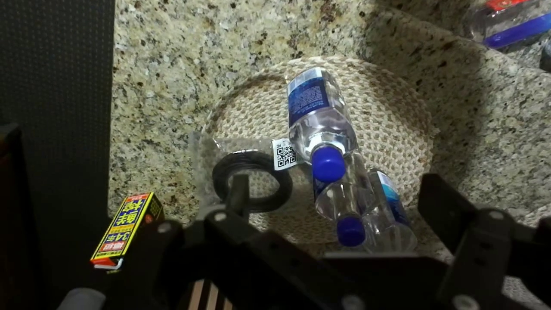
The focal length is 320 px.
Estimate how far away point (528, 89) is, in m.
0.43
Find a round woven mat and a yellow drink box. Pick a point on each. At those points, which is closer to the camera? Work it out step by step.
Round woven mat: at (387, 99), depth ≈ 43.5 cm
Yellow drink box: at (125, 223), depth ≈ 49.7 cm
Depths: 43.5 < 49.7
Answer: round woven mat
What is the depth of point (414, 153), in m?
0.49
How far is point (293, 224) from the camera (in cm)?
58.6
